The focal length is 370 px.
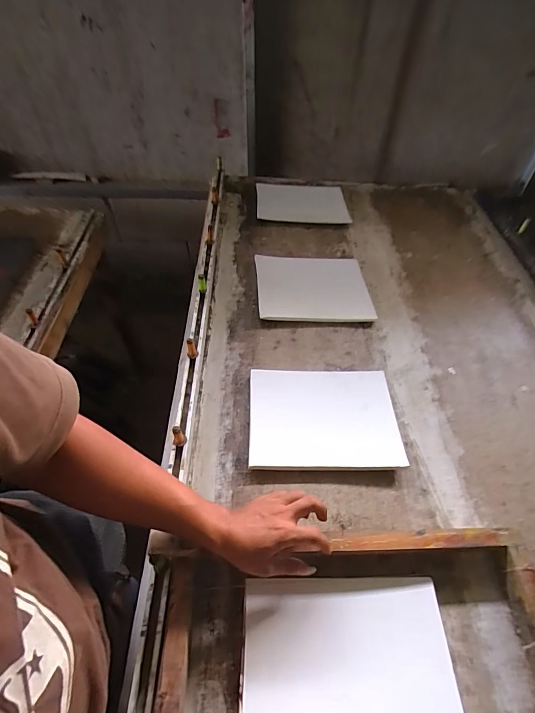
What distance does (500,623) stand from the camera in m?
0.483

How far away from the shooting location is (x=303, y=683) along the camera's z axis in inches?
17.79

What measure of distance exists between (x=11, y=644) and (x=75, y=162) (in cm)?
149.4

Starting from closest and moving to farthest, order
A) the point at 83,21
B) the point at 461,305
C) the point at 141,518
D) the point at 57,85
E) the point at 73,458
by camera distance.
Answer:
1. the point at 73,458
2. the point at 141,518
3. the point at 461,305
4. the point at 83,21
5. the point at 57,85

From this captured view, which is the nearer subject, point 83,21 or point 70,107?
point 83,21

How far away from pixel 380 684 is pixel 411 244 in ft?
3.126

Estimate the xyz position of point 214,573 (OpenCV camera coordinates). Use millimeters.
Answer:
(-74, 309, 522)

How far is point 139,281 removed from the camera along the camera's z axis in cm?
163.1

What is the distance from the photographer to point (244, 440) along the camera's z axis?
2.183 ft

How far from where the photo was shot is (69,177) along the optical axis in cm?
140.7

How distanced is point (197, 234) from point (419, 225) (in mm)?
860

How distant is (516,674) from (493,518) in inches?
7.95

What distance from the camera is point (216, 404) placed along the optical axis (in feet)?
2.332

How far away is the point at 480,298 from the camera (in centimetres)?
88.4

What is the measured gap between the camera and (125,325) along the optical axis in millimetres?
1596

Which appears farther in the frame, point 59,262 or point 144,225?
point 144,225

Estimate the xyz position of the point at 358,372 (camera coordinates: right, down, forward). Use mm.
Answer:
(185, 33, 740)

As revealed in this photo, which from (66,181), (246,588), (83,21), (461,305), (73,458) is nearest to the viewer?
(73,458)

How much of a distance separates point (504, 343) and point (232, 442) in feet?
2.062

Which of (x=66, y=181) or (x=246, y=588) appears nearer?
(x=246, y=588)

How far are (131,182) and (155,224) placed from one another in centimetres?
15.9

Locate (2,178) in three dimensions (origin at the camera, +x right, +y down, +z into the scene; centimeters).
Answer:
(-88.1, -59.3, 135.3)

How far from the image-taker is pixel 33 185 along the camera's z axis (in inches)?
54.86
